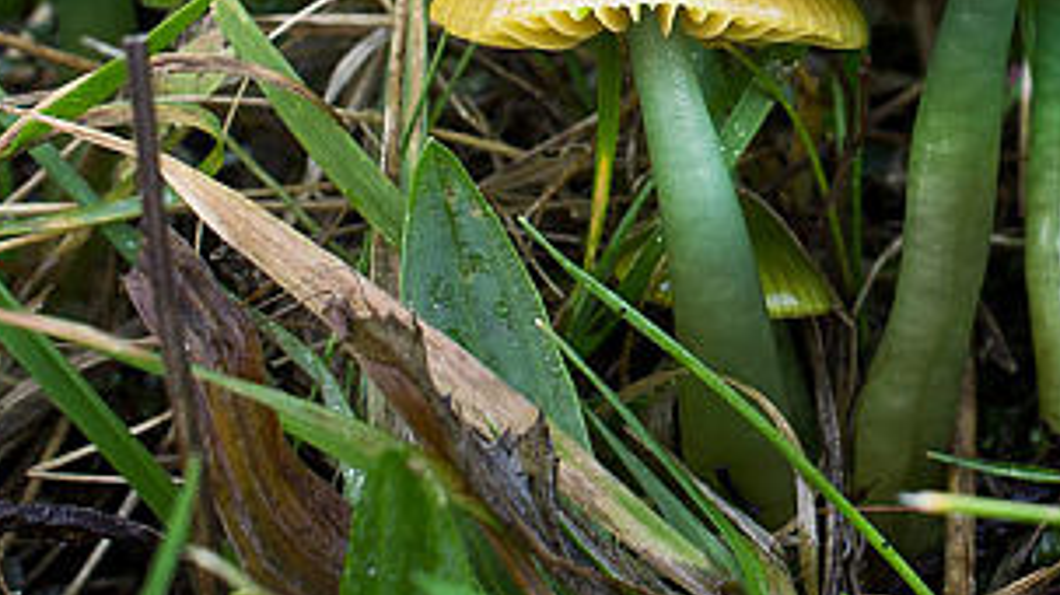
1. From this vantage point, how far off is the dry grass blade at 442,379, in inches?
5.5 inches.
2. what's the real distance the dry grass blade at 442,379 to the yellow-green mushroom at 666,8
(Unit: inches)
1.0 inches.
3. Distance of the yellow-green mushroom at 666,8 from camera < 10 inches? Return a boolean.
True
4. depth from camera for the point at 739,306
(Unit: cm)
15.7 centimetres.
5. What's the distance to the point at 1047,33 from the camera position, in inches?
6.5 inches.
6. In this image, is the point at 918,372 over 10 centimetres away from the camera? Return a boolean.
True
